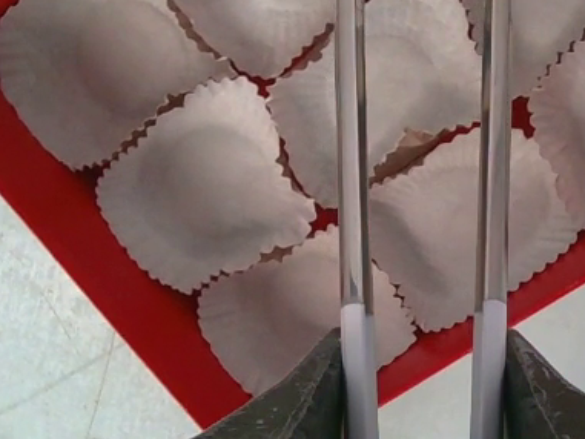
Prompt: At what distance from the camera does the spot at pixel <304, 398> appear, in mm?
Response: ~102mm

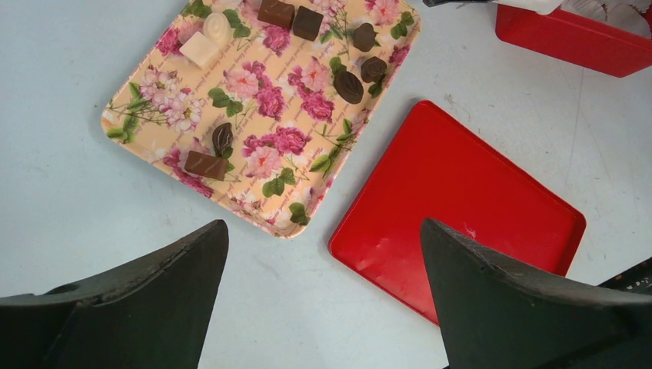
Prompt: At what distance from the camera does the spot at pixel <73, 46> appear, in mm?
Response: ~313mm

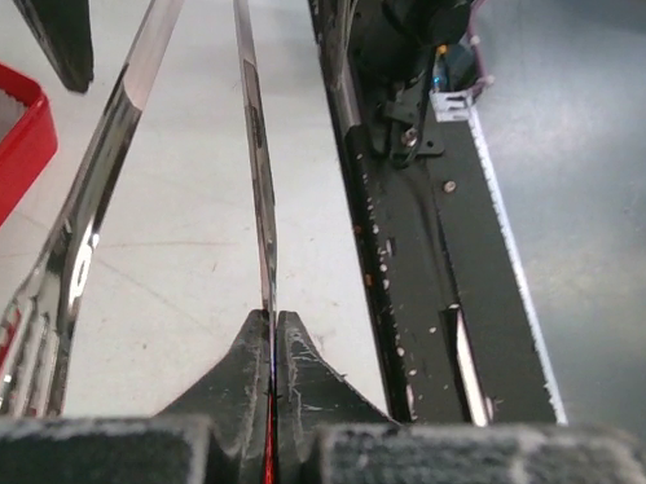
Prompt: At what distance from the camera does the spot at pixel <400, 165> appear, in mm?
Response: ~480mm

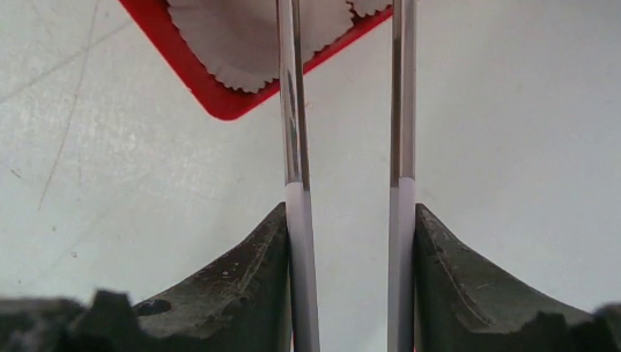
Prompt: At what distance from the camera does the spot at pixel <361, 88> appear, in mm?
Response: ~292mm

